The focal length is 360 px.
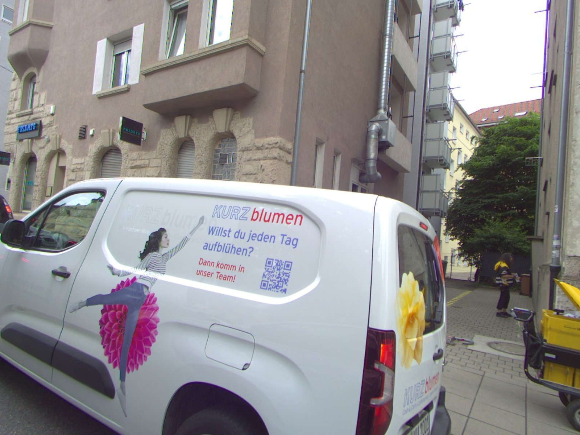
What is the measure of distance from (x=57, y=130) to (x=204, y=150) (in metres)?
7.88

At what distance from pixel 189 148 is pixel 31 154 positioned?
8.85m

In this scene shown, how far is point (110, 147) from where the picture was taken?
1146 cm

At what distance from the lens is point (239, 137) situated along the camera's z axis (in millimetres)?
8347

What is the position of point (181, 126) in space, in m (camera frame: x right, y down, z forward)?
(-2.81, -2.27, 9.44)

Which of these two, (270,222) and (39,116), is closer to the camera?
(270,222)

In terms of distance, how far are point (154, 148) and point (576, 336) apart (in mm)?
9858

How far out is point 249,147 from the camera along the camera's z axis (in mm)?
8092

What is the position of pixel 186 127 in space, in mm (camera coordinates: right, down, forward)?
(-2679, -2244, 9415)

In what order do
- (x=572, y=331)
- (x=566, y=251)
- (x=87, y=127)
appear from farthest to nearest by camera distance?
(x=87, y=127), (x=566, y=251), (x=572, y=331)

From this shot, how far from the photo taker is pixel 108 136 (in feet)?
37.2

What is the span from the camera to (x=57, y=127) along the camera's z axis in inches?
529

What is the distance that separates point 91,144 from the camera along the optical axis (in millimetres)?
12051

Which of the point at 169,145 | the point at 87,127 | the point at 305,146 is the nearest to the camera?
the point at 305,146

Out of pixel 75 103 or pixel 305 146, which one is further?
pixel 75 103

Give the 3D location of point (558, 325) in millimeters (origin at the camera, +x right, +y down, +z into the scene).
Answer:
(2884, 1117, 3724)

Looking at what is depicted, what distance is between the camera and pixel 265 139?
7.89 meters

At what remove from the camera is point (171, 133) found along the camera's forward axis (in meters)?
9.82

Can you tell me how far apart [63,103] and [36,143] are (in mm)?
2222

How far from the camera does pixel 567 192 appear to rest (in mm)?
5308

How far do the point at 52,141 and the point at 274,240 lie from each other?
1455cm

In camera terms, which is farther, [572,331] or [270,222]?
[572,331]

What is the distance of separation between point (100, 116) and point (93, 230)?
433 inches
